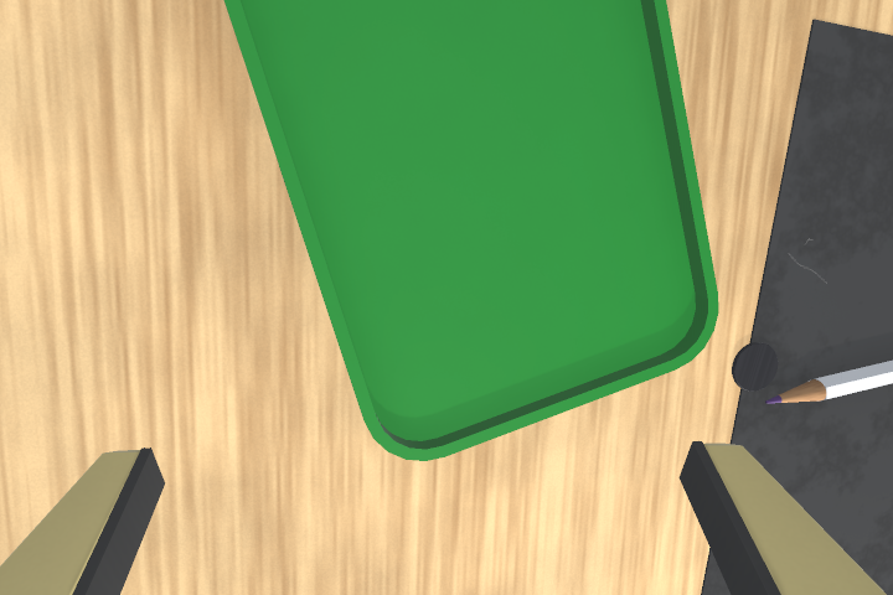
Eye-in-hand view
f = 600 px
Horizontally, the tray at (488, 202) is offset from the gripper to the right.
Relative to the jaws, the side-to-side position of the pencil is 18.9 centimeters right.
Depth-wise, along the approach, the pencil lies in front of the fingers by 11.7 centimeters.
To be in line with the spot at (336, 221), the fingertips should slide 2.7 centimeters left.
